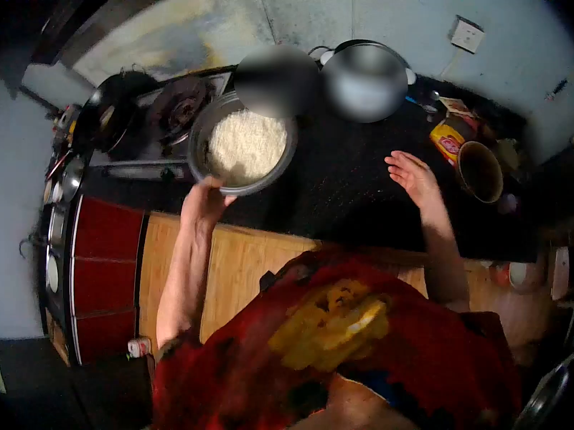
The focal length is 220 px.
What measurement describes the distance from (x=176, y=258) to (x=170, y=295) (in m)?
0.059

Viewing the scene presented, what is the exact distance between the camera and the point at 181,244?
0.305 m

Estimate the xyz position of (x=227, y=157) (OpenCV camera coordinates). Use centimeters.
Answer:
(-11.4, -11.0, 40.7)

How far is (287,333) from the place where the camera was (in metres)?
0.196

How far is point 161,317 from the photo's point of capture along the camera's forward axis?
0.282m

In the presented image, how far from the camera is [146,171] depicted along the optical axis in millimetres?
587

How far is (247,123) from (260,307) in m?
0.337

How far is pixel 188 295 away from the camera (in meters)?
0.299

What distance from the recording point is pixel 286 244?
131.5 centimetres

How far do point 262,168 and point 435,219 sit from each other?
0.336m

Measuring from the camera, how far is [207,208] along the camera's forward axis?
0.331 meters

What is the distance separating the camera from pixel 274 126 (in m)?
0.407

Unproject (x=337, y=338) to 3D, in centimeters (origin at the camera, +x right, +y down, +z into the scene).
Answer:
(5.0, 12.0, 18.7)

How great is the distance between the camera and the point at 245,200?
56.8cm

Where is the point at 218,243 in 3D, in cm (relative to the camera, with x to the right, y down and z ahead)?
(-44.3, 18.7, 137.0)
